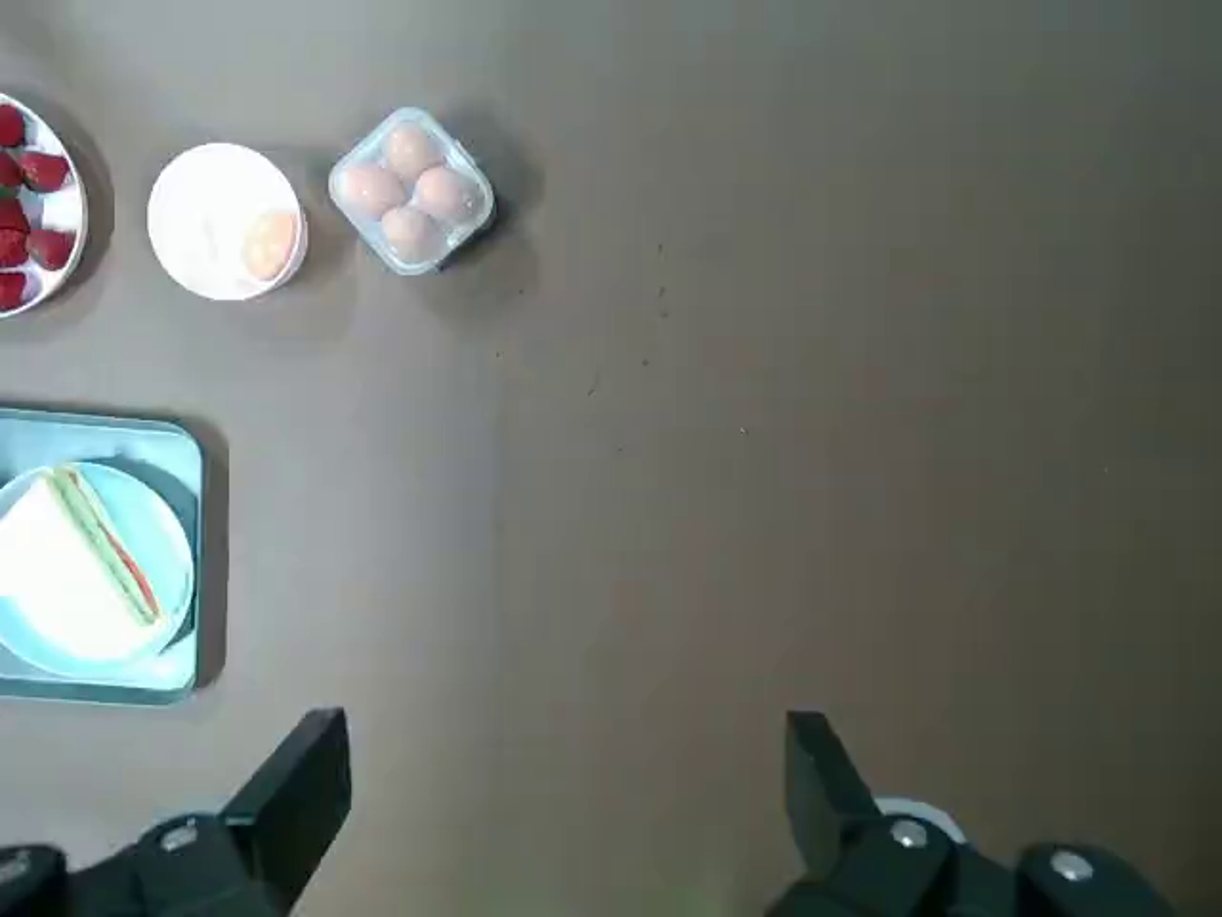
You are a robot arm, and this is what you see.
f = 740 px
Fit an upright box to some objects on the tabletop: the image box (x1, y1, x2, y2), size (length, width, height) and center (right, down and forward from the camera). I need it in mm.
1. clear plastic egg carton: [328, 107, 495, 275], [102, 101, 58], [-151, -204, 583] mm

